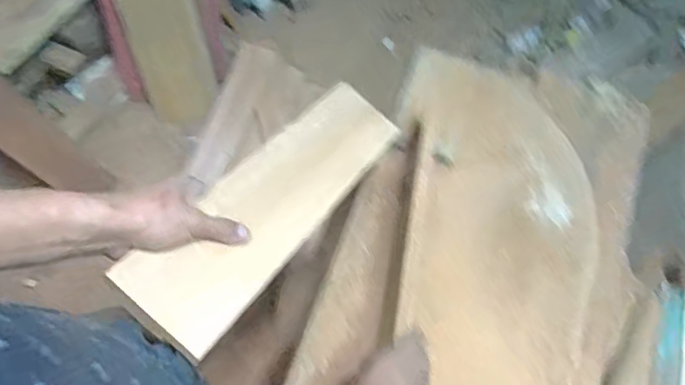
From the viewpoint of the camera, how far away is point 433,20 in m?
1.764

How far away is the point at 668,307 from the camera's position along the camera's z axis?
0.883 meters

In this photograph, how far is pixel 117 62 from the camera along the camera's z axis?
5.244 ft

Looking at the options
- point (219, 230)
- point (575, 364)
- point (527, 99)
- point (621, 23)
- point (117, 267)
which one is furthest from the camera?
point (621, 23)

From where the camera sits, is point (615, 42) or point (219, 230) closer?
point (219, 230)

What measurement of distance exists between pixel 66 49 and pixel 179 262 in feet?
3.942

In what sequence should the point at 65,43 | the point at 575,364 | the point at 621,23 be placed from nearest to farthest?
the point at 575,364
the point at 65,43
the point at 621,23

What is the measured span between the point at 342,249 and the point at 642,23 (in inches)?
50.20

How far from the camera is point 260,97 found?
1548mm

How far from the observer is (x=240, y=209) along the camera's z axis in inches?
22.31

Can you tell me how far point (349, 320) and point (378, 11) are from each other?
1.250m

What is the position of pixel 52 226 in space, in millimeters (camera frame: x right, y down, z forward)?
(-230, 27, 432)

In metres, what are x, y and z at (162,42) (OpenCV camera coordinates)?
(-0.537, -0.449, 1.623)

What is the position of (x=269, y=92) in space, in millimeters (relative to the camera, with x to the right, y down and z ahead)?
(-207, -284, 1550)

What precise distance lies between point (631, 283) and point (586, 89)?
35.5 centimetres

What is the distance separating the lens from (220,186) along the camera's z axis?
22.41 inches

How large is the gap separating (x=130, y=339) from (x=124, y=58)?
4.488ft

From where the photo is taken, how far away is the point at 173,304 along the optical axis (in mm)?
475

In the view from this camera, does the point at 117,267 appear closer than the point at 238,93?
Yes

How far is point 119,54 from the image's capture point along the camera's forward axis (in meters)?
1.589

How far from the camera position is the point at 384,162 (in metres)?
0.884

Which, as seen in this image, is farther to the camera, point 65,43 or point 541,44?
point 541,44

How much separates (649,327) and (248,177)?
0.704m
